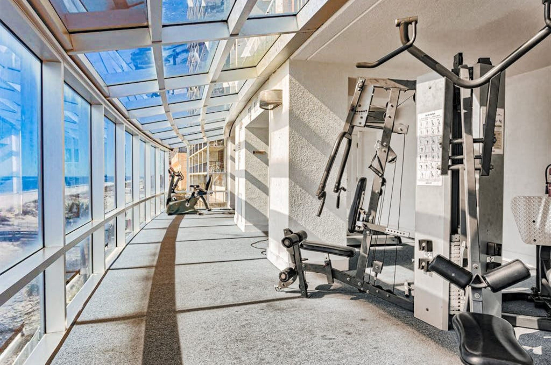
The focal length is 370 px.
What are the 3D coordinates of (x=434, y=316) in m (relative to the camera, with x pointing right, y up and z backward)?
(1.30, -1.10, -3.02)

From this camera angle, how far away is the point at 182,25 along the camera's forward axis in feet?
11.3

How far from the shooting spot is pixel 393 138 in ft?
26.9

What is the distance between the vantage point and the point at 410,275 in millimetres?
4656

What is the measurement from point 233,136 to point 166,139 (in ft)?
7.19

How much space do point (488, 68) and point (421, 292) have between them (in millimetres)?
1866

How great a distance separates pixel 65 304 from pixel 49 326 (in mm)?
193

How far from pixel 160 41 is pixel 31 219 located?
1839 millimetres

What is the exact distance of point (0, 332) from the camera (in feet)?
8.00

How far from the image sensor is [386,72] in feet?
16.2

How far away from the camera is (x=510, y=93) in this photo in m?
5.45

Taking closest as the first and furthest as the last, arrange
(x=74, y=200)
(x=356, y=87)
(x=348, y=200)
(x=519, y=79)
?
(x=356, y=87)
(x=74, y=200)
(x=519, y=79)
(x=348, y=200)

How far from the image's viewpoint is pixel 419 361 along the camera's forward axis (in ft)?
8.06

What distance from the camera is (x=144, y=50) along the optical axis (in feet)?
13.8

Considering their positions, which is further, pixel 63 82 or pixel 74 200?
pixel 74 200

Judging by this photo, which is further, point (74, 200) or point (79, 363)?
point (74, 200)

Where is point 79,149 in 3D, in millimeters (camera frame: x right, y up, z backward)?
(-2402, 403, -4523)

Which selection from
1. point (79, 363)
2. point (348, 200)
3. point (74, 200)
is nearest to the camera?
point (79, 363)

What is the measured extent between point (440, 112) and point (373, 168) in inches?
31.6

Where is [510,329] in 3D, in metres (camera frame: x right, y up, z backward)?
(0.98, -0.61, -1.53)

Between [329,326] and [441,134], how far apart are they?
1.76 m

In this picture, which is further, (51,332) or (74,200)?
(74,200)

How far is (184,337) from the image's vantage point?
288 cm
